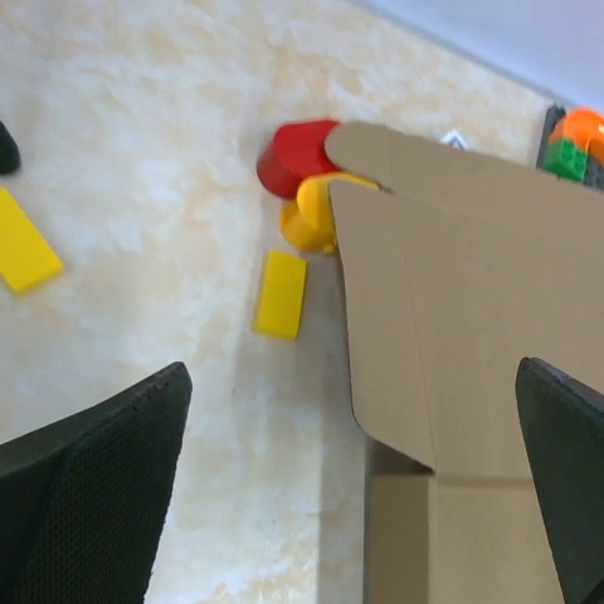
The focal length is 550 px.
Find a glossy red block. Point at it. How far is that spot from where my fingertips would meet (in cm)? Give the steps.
Where the fingertips would meet: pixel (356, 373), depth ≈ 14.9 cm
Glossy red block: pixel (298, 151), depth ≈ 33.5 cm
Ahead = object depth − fingertip depth = 33.5 − 14.9 = 18.6 cm
Right of the fingertips ≈ -3.5 cm
Down from the fingertips ≈ -11.2 cm
Total distance = √(ahead² + right² + down²) = √(18.6² + (-3.5)² + (-11.2)²) = 22.0 cm
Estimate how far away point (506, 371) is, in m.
0.325
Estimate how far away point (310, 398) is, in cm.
32.2
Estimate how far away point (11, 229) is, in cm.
26.2
